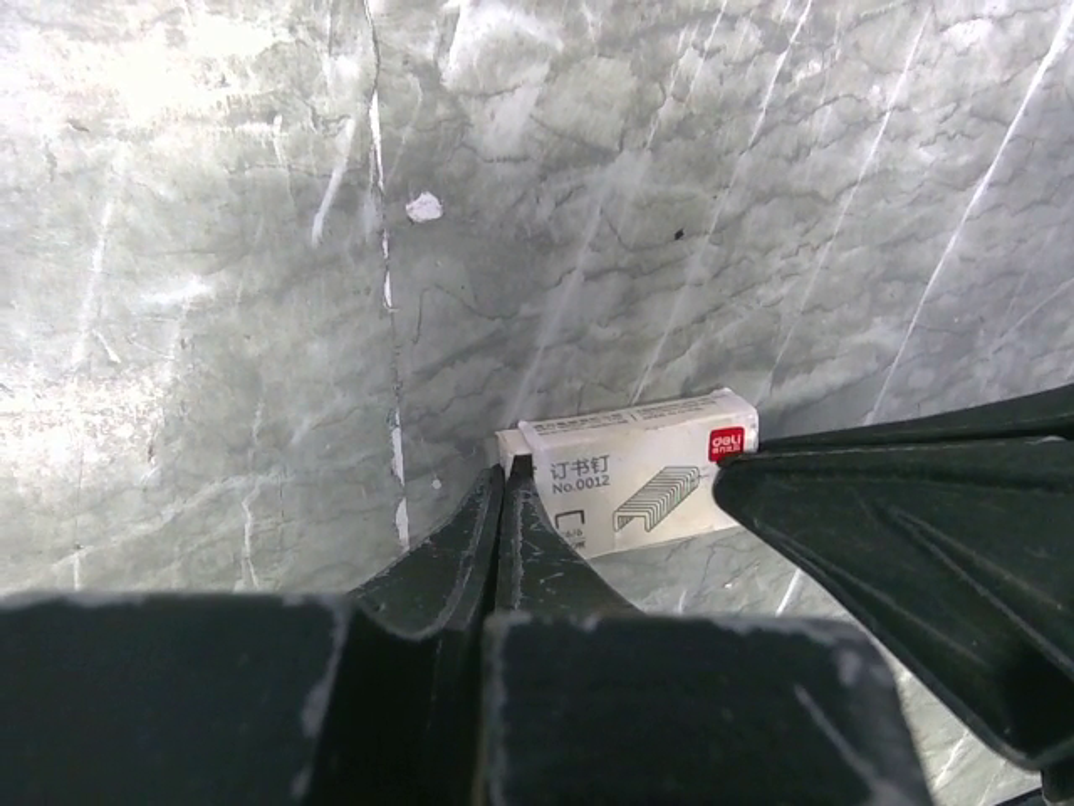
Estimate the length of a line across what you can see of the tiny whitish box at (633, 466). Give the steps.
Actual span ≈ 3.4 cm
Endpoints: (624, 408), (647, 547)
Span in pixels = √((647 - 624)² + (547 - 408)²) = 141 px
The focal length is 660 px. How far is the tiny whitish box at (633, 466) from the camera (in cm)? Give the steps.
Depth = focal length · actual span / span in pixels = 660 · 3.4 / 141 = 15.9 cm
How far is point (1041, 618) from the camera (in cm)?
11.9
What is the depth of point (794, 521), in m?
0.15
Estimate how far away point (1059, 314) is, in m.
0.20
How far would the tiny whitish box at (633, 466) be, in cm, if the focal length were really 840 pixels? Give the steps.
Depth = focal length · actual span / span in pixels = 840 · 3.4 / 141 = 20.3 cm
